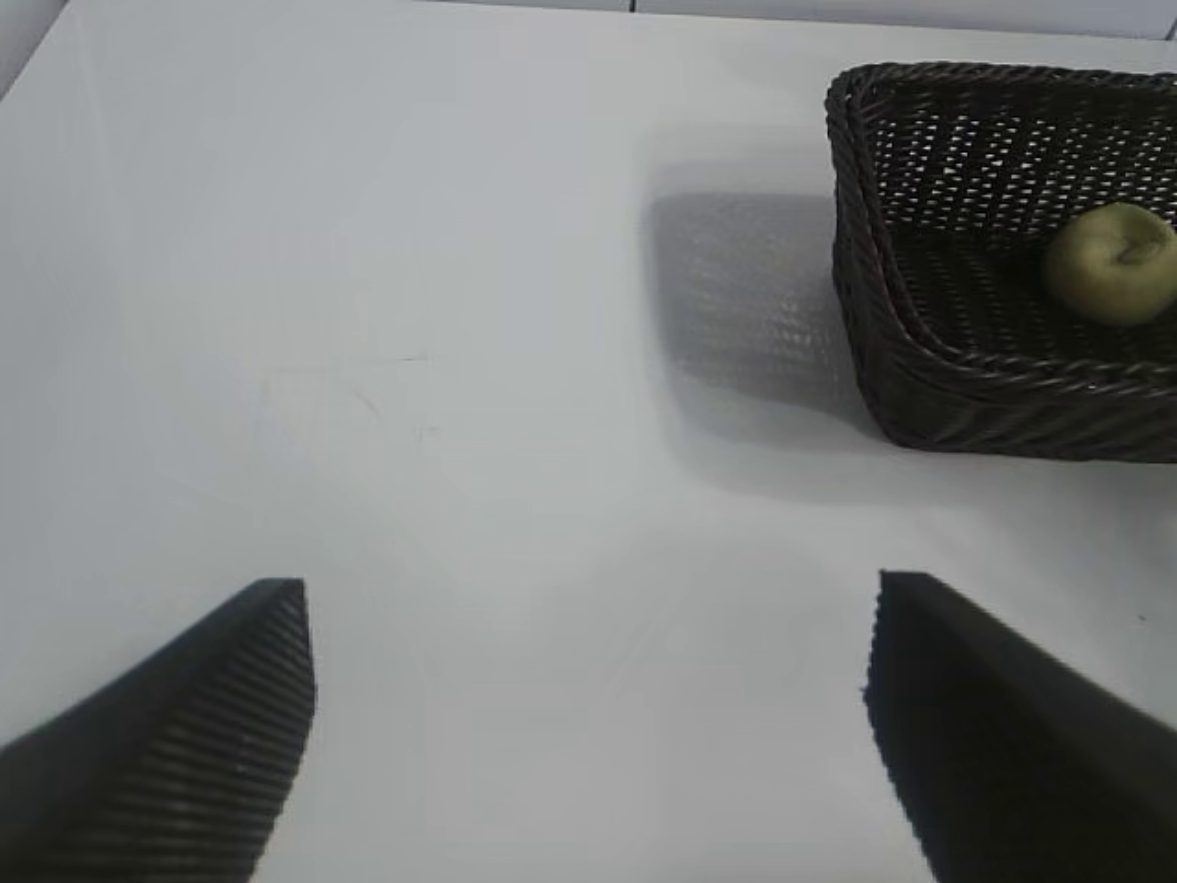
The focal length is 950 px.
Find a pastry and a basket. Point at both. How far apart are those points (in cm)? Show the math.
Pastry: pixel (1113, 263), depth: about 46.7 cm
Basket: pixel (883, 276), depth: about 38.0 cm
Gap in the image plane: about 13.9 cm
Depth gap = 46.7 - 38.0 = 8.7 cm
Straight-line distance = sqrt(gap in the image plane^2 + depth gap^2) = sqrt(13.9^2 + 8.7^2) = 16.4 cm
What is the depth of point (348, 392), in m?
0.415
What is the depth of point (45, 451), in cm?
38.8
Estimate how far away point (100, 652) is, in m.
0.339
